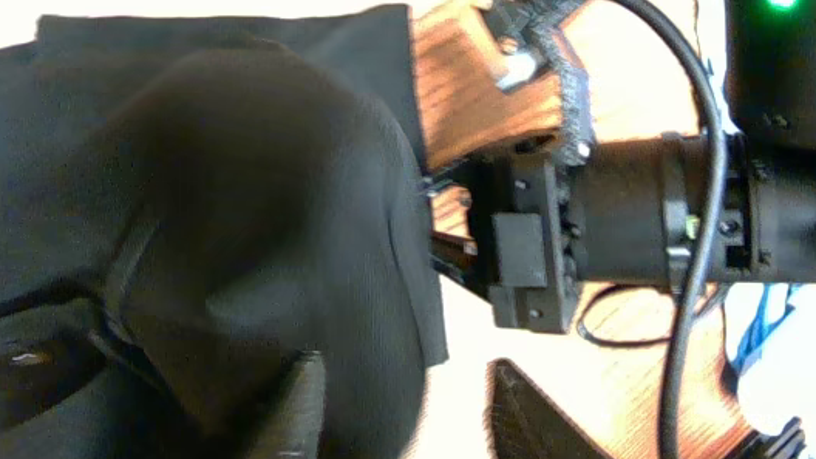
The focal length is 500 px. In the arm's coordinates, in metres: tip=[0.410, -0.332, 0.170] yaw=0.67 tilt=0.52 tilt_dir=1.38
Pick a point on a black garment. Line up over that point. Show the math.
Black garment: pixel (82, 175)
Going straight down, the gripper lands at: (267, 225)
Gap right in the picture ≈ -0.075 m
Gap up in the picture ≈ 0.028 m
Picture right, in the arm's axes = (cos(yaw), sin(yaw)) = (cos(0.67), sin(0.67)) = (0.784, 0.621)
Picture up, in the arm's axes = (-sin(yaw), cos(yaw)) = (-0.621, 0.784)
Move = gap right · picture right + gap up · picture up = -0.075 · (0.784, 0.621) + 0.028 · (-0.621, 0.784) = (-0.076, -0.025) m
New position = tip + move = (0.410, -0.332) + (-0.076, -0.025) = (0.334, -0.357) m
Length of the move = √((-0.076)² + (-0.025)²) = 0.080 m
Already lined up (within 0.02 m)? 0.080 ≥ 0.02, so no
